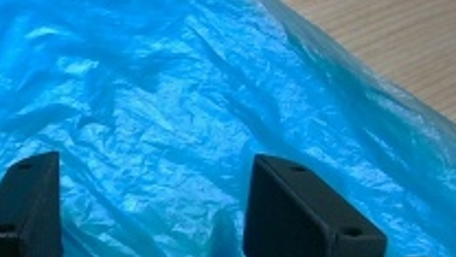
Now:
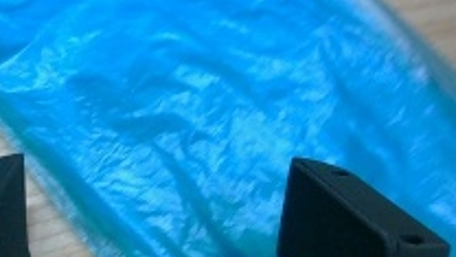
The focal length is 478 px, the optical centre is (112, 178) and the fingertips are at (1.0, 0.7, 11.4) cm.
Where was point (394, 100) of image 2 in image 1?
[261, 59]
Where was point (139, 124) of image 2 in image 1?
[27, 119]
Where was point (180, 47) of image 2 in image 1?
[58, 39]
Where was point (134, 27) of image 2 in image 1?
[12, 27]
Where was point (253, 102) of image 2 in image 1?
[131, 79]
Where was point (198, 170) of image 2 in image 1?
[88, 153]
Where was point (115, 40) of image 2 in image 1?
out of view
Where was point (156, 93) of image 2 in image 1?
[41, 87]
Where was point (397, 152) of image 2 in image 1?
[271, 106]
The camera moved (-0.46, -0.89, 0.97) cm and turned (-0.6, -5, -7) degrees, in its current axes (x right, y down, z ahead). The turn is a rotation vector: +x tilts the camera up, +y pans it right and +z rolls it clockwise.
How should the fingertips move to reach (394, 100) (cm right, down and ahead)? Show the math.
Same point in image 1: (261, 59)
Lens distortion: too large to triangulate
Depth by eye ≈ 13.6 cm
Right of the camera = (x - centre x) × depth / focal length = (394 - 112) × 13.6 / 478 = 8.0 cm
Down from the camera = (y - centre y) × depth / focal length = (100 - 178) × 13.6 / 478 = -2.2 cm
From the fingertips = (right, down, depth) - fingertips = (8.0, -2.2, 13.6) - (1.0, 0.7, 11.4) = (7.0, -2.9, 2.2) cm
Is that point where the fingertips would close? no
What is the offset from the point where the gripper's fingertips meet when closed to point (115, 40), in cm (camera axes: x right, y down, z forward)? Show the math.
Same point in image 1: out of view, so can't triangulate
Depth by eye ≈ 13.3 cm
Right of the camera = (x - centre x) × depth / focal length = (115 - 112) × 13.3 / 478 = 0.1 cm
Down from the camera = (y - centre y) × depth / focal length = (40 - 178) × 13.3 / 478 = -3.8 cm
From the fingertips = (right, down, depth) - fingertips = (0.1, -3.8, 13.3) - (1.0, 0.7, 11.4) = (-0.9, -4.5, 1.9) cm
Is that point where the fingertips would close? no
